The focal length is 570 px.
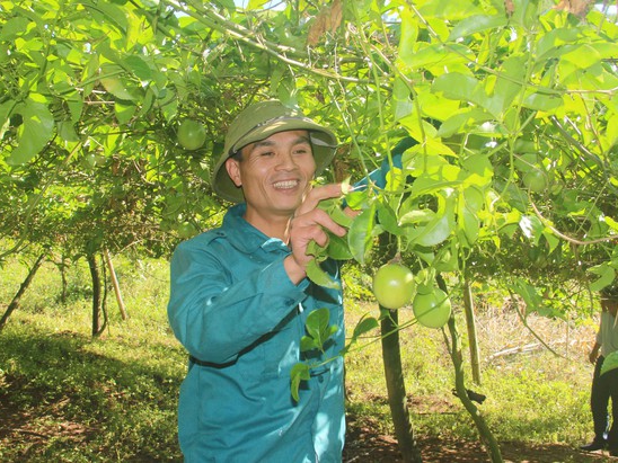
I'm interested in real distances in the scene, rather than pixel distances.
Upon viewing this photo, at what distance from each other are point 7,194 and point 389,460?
3892mm

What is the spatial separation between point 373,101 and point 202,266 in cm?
62

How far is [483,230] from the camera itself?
4.02 feet

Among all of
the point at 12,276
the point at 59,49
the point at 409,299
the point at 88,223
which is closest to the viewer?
the point at 409,299

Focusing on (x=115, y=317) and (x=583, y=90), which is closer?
(x=583, y=90)

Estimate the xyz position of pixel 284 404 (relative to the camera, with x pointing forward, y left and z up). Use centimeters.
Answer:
(165, 7, -51)

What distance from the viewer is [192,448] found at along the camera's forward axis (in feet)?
5.54

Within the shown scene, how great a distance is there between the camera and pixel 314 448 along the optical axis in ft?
5.61

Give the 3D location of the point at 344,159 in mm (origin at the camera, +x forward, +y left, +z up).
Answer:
(2282, -140, 289)

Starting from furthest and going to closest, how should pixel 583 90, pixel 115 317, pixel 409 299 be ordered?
pixel 115 317 > pixel 409 299 > pixel 583 90

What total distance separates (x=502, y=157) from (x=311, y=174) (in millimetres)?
596

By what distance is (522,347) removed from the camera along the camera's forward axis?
28.8 ft

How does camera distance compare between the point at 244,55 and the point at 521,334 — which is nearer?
the point at 244,55

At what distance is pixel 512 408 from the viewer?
6797 mm

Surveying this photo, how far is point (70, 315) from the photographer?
11.2m

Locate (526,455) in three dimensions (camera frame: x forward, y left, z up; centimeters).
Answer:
(534, -198, -206)

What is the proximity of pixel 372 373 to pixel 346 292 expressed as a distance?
1.35 meters

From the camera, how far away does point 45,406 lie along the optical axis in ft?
20.9

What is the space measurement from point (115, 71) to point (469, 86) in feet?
2.29

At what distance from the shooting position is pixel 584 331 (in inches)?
380

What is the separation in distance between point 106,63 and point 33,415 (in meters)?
6.14

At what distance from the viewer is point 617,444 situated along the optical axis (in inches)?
214

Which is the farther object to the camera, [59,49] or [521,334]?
[521,334]
